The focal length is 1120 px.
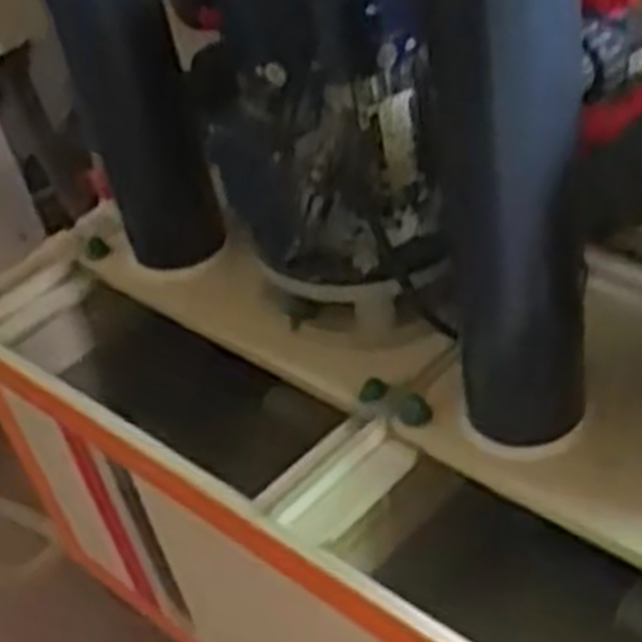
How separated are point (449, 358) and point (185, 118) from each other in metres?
0.34

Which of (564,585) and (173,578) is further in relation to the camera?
(173,578)

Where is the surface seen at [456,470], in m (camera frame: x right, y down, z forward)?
(0.101, 0.111, 0.817)

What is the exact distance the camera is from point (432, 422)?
0.83 meters

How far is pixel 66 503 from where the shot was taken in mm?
1113

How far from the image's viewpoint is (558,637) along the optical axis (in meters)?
0.92

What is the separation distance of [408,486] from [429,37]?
0.33 m

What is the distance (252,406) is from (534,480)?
0.39 meters

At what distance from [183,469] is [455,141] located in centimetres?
31.7

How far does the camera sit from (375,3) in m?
0.78

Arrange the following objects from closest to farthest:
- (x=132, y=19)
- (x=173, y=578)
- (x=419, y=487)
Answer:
(x=419, y=487) → (x=132, y=19) → (x=173, y=578)

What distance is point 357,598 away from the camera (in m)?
0.72

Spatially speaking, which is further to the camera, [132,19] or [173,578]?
[173,578]

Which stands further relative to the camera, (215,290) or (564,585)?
(215,290)

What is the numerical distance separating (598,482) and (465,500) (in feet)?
0.65

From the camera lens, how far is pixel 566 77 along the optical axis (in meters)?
0.70

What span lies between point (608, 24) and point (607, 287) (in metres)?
0.29

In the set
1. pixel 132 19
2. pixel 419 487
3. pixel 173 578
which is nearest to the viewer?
pixel 419 487

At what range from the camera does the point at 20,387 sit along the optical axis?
1.01m

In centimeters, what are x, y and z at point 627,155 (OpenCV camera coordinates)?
(21.0, -11.3, 74.9)

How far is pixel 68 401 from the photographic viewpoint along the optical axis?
0.95m

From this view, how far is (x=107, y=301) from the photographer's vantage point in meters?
1.09

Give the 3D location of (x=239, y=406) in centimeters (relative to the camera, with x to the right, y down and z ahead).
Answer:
(-7.8, 8.4, 110.1)
